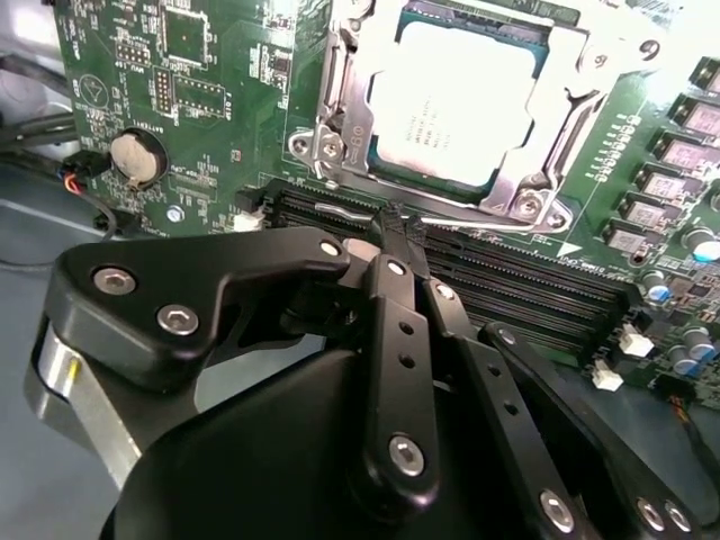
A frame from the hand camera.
Am I right that the round coin battery at column 135, row 159 is closer to the camera than the cover at column 358, row 110, or not? True or false?
Answer: false
Check whether the distance from the camera to the chip at column 457, row 107 is below 70 millimeters. True or false?
Answer: false
Tell me if the point at column 260, row 300 is farther away than the socket at column 519, row 186. True or false?
Answer: false
From where this photo was taken, how far away is the point at column 664, row 120?
Answer: 129 millimeters
How far away does the point at column 522, row 385 sit from the point where this was shot?
Answer: 106 millimeters
The socket at column 519, row 186 from the round coin battery at column 135, row 159, distance?
Answer: 145 millimeters
What's the depth of the point at column 694, row 449 in this frame?
Answer: 165 millimeters
does the point at column 614, row 357 sit closer to the lens than the point at column 156, row 378 does
True or false?
Answer: false
